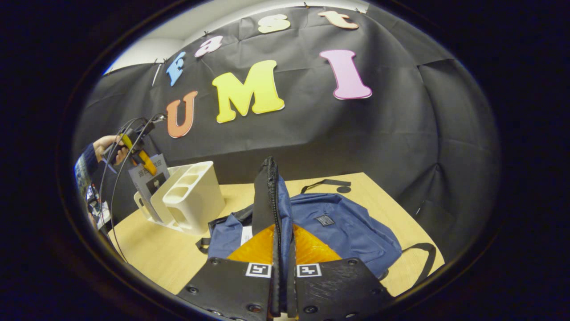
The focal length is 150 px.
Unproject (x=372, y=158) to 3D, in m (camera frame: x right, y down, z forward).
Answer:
(0.411, -0.083, 0.589)

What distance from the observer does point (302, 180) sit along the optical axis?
2.245ft

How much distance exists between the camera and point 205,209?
39.7 cm

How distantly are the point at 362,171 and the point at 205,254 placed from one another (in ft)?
2.345

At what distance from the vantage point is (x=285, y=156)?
65.3 cm

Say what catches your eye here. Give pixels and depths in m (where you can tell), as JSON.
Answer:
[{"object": "schoolbag", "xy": [343, 227], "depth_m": 0.296}, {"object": "table", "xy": [151, 249]}]

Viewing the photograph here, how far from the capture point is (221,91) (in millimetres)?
612

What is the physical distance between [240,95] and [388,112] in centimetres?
70.9

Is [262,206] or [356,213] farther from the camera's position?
[356,213]

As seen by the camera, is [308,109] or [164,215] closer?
[164,215]

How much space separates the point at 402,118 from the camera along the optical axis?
1.537 feet

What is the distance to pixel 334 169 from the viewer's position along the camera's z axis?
648 millimetres

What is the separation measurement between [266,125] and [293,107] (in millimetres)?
151

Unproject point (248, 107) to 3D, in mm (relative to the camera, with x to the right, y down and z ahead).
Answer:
(-165, -361, 618)

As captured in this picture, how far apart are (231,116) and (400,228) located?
836 mm

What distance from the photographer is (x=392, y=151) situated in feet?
1.802

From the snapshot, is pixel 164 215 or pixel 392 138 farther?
pixel 392 138

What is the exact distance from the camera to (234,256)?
3.11 inches
